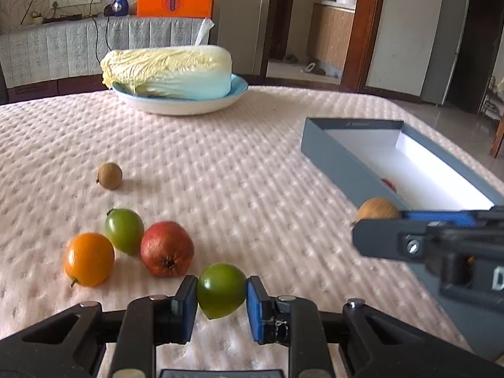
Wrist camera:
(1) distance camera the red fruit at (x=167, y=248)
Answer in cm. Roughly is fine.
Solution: I'd estimate 18 centimeters.
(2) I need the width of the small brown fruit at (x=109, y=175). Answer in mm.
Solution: About 24 millimeters.
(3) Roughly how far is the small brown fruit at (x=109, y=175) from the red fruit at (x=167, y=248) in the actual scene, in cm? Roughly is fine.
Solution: Just about 11 centimeters.
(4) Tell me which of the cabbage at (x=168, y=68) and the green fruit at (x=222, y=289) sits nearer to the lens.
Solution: It looks like the green fruit is nearer.
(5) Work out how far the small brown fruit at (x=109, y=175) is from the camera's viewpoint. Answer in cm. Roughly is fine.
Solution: Around 26 centimeters.
